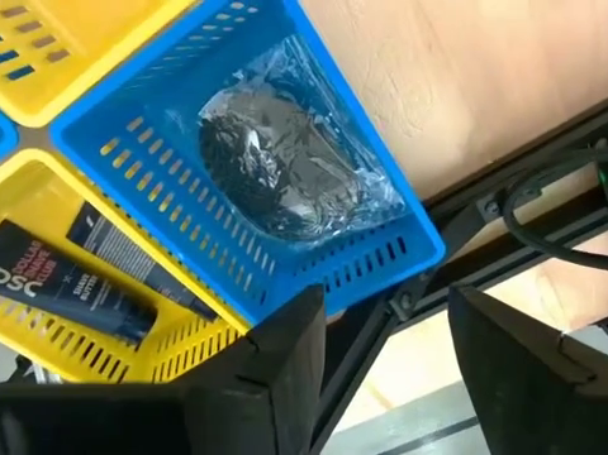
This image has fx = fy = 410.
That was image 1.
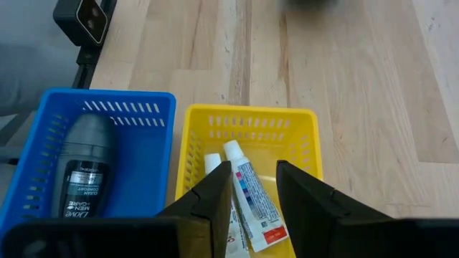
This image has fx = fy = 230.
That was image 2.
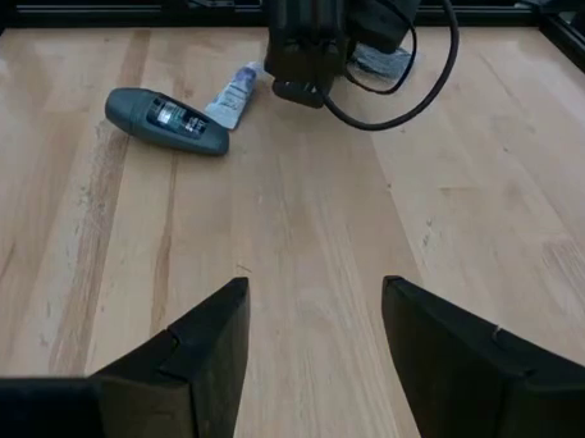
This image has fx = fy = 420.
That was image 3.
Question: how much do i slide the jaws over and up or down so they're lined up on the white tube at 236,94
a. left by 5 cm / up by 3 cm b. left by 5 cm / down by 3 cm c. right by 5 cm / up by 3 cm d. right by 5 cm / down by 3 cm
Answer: a.

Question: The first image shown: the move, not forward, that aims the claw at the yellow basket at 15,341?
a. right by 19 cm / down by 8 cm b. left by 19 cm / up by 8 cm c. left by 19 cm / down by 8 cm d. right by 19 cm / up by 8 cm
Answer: c.

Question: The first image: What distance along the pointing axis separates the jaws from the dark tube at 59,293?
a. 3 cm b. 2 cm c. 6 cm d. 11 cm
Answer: d.

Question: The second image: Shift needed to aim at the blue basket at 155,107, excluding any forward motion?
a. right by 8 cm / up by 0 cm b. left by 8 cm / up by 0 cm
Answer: b.

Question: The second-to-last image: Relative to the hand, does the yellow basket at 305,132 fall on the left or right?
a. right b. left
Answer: a.

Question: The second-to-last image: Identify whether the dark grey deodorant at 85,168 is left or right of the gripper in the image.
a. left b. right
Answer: a.

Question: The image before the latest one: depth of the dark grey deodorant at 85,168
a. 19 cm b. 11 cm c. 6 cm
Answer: a.

